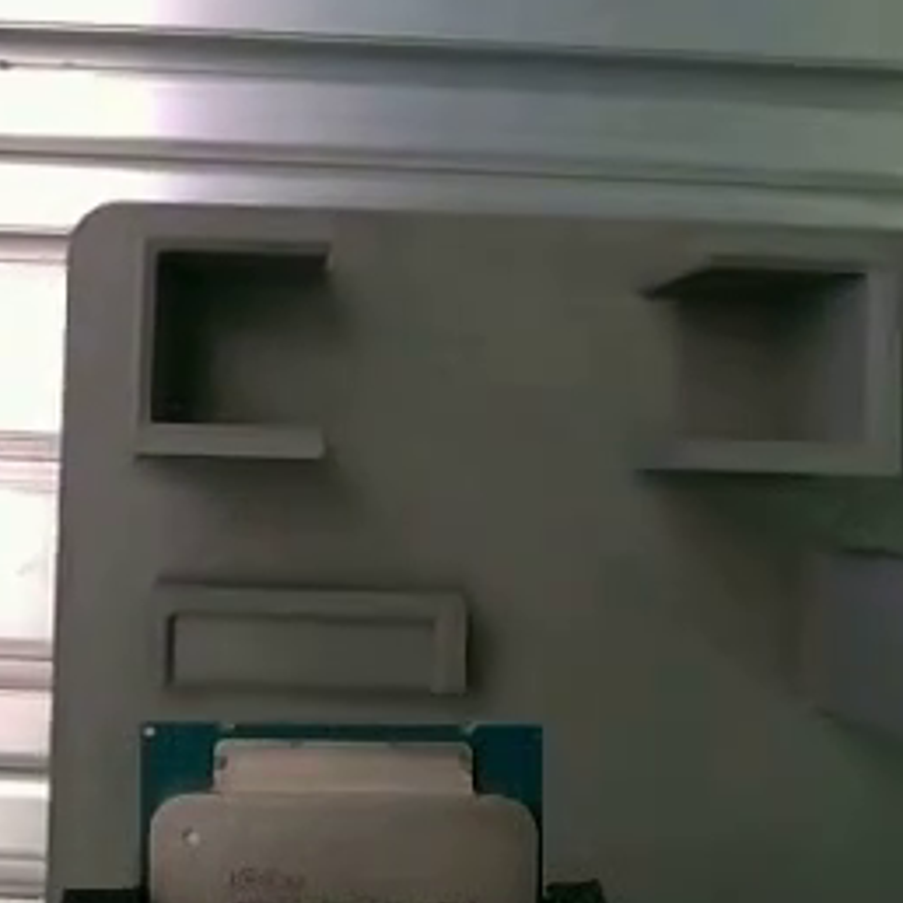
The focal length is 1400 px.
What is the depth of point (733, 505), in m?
0.263
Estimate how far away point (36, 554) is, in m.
0.269
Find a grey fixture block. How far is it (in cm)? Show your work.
Pixel: (229, 638)
Opposite edges: (154, 635), (462, 644)
Apparent size = sqrt((462 - 154)**2 + (644 - 635)**2) = 308 px
Real size ~ 5.5 cm
Distance from the camera = focal length * real size / apparent size = 1400 * 5.5 / 308 = 25.0 cm
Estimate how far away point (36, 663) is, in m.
0.270
